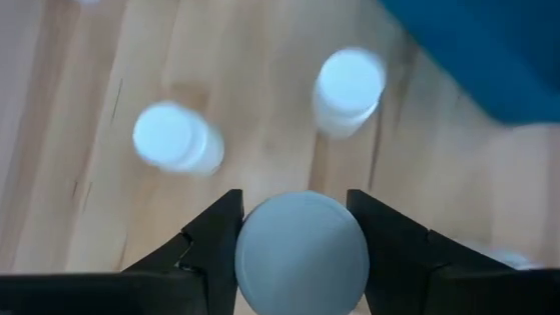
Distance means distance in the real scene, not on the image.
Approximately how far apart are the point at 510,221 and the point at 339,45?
0.18m

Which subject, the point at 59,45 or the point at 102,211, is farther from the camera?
the point at 59,45

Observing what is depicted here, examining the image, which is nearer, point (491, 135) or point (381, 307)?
point (381, 307)

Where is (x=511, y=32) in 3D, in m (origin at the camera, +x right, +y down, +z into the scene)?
(0.174, -0.094, 0.247)

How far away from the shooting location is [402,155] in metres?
0.24

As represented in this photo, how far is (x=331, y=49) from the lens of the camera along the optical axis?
25.7cm

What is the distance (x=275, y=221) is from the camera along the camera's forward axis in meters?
0.08

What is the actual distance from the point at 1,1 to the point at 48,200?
0.19 m

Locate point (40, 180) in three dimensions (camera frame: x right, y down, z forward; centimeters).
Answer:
(-19.8, 1.9, 26.2)

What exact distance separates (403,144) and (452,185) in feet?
0.15

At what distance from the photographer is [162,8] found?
27.3 centimetres

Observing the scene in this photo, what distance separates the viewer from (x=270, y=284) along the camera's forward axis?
8.1cm

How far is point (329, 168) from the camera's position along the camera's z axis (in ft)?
0.81

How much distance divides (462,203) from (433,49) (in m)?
0.11

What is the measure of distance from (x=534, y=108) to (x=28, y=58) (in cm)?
38.4

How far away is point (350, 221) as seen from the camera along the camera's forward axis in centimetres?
8.5

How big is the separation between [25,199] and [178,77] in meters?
0.16

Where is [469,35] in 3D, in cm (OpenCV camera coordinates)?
(11.2, -7.2, 19.4)

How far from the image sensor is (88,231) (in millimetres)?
254

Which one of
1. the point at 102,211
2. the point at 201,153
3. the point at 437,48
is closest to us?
the point at 201,153

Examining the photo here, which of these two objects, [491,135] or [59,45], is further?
[59,45]

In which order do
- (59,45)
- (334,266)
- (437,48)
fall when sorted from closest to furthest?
(334,266), (437,48), (59,45)

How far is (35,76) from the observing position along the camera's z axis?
0.899 ft
